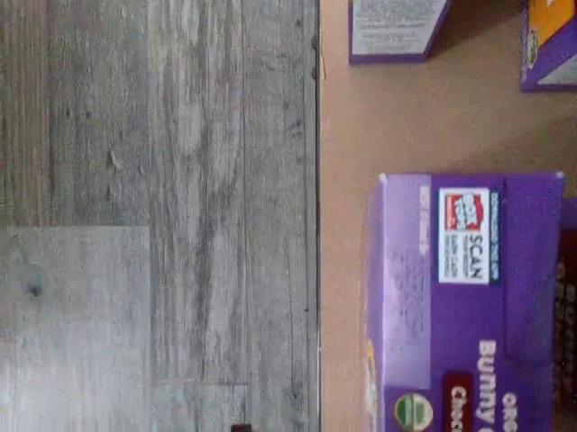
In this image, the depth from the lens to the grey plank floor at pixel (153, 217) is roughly 426 millimeters.
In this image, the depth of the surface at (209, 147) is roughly 422 millimeters.
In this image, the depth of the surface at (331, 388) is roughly 345 millimeters.
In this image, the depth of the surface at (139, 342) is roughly 427 millimeters.
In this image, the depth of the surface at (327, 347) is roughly 345 millimeters.
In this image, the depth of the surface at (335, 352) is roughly 345 millimeters.
